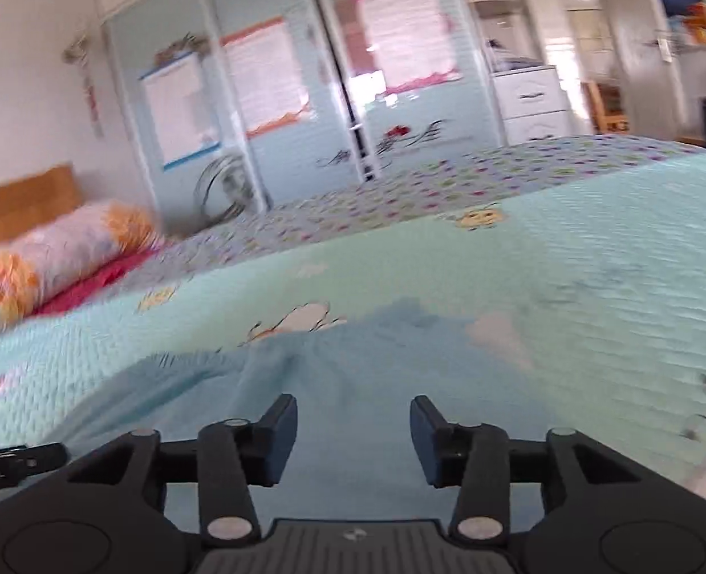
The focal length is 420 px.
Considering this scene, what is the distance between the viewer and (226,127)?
2205 mm

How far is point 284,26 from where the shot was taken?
1981 mm

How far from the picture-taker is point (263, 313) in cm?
47.7

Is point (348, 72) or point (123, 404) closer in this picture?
point (123, 404)

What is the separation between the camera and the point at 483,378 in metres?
0.246

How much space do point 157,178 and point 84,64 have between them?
872mm

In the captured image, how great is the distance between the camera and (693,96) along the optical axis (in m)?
1.581

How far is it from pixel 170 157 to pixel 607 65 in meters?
4.758

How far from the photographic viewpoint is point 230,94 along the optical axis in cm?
213.8

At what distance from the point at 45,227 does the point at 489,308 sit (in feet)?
4.288

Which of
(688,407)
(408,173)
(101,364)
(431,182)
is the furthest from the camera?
(408,173)

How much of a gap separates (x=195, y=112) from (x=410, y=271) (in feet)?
7.233

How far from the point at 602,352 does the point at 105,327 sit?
71.5cm

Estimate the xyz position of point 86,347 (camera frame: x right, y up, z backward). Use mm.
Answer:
(-419, -91, -571)

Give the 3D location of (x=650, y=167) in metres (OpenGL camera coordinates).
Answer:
(0.533, 0.221, -0.608)

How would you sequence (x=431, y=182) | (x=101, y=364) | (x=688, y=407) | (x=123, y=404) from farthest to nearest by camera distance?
(x=431, y=182)
(x=101, y=364)
(x=123, y=404)
(x=688, y=407)

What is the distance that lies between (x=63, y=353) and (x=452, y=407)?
0.654m

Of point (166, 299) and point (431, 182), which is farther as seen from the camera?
point (431, 182)

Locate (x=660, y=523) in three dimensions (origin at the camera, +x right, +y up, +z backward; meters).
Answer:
(0.048, -0.036, -0.045)

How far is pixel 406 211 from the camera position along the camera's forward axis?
79.7cm

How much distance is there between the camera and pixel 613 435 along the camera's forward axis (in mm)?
166

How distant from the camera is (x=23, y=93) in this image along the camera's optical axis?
141.7 cm

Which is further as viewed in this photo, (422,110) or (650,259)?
(422,110)
